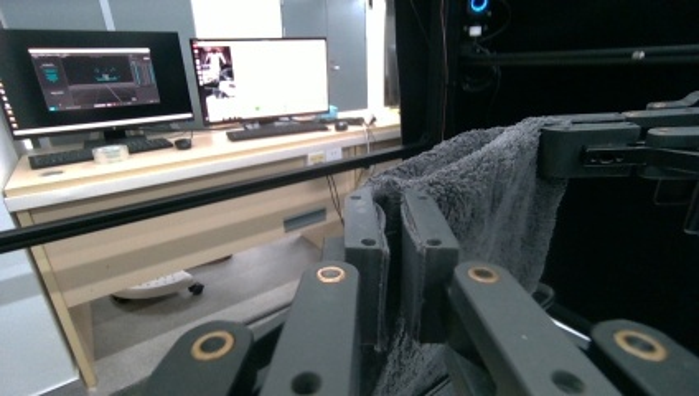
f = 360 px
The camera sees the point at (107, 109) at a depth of 137.6cm.
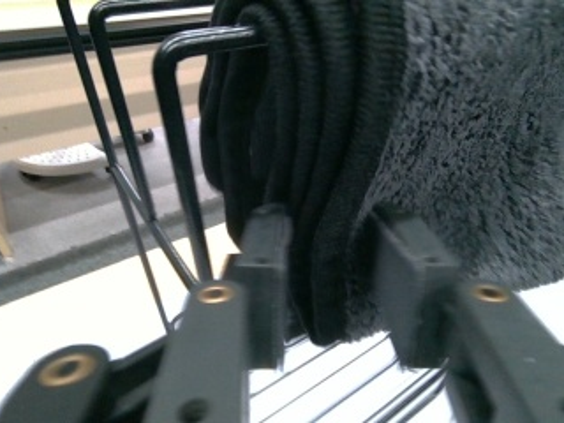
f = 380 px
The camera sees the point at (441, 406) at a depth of 27.5cm.
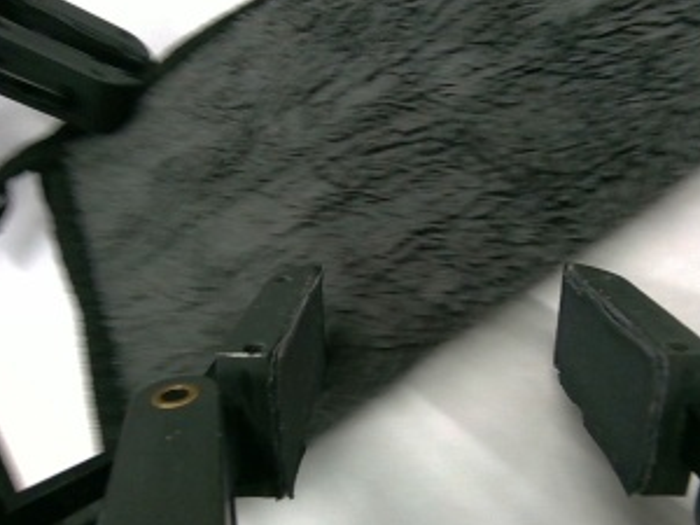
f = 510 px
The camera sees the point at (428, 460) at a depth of 12.3cm.
